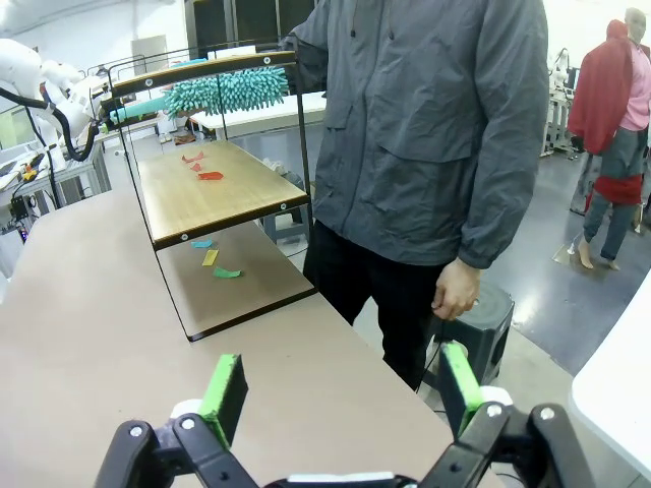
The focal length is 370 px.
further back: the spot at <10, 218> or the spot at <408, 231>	The spot at <10, 218>
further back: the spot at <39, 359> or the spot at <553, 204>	The spot at <553, 204>
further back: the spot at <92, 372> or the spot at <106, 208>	The spot at <106, 208>
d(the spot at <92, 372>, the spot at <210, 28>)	731 cm
